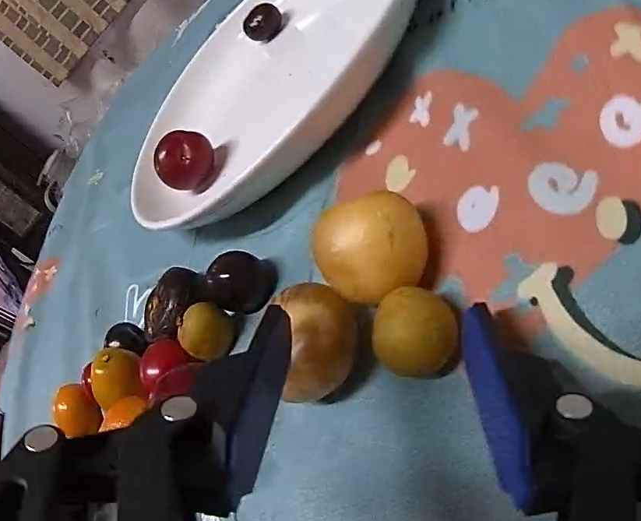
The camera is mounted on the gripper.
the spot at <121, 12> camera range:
111 cm
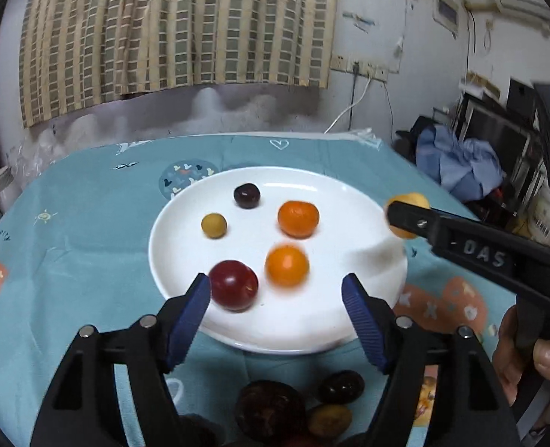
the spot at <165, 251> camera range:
19 cm
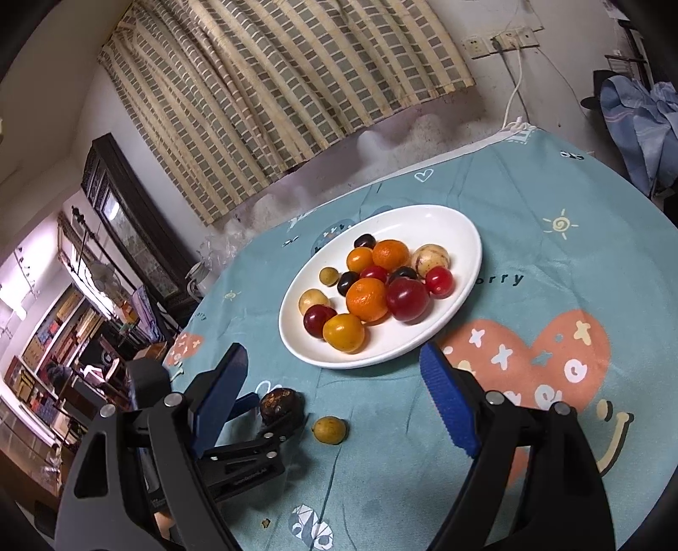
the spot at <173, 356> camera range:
48 cm
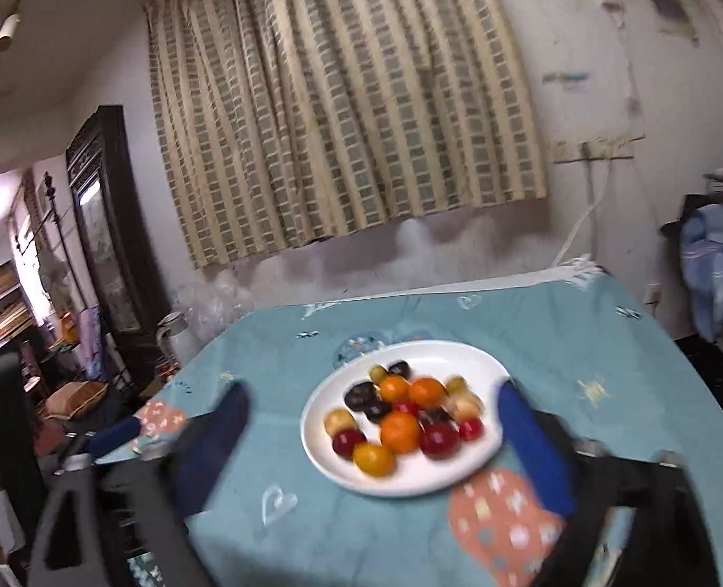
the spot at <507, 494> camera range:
24 cm
